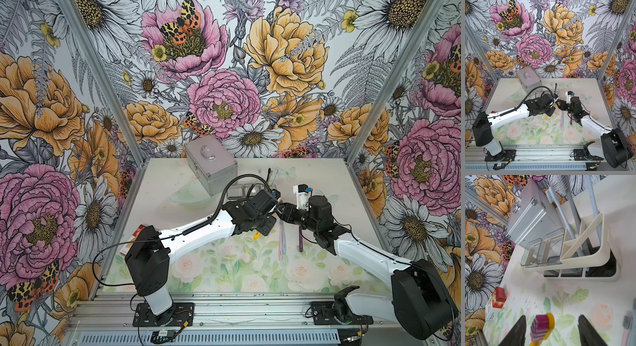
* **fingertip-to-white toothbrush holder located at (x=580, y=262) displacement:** Right by 5 cm / up by 2 cm / forward by 8 cm
